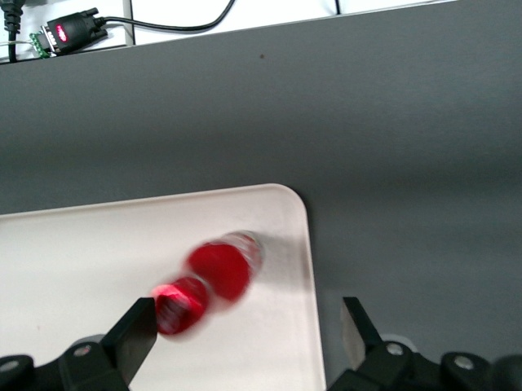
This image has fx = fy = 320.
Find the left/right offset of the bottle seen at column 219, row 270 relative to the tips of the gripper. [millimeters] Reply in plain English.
The sideways correction needed to align the end effector with the bottle seen at column 219, row 270 is 19 mm left.

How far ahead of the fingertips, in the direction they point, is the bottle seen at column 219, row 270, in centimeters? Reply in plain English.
Moving straight along its axis, the tool tip reaches the level of the bottle seen at column 219, row 270 after 4.5 cm.

